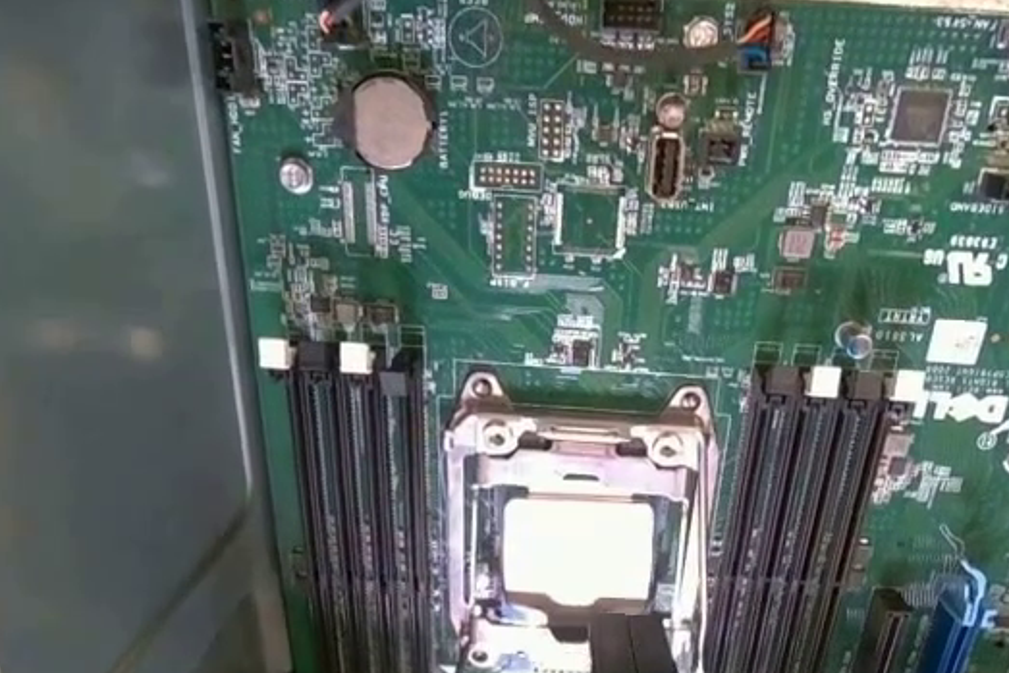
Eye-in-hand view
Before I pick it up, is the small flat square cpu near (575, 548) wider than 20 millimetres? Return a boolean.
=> True
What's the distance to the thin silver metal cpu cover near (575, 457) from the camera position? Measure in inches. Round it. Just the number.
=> 8
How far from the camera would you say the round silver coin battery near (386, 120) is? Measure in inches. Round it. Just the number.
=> 7
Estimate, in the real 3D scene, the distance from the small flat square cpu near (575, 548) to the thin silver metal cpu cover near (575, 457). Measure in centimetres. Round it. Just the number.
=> 3
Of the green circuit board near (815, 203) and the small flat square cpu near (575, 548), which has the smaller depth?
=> green circuit board
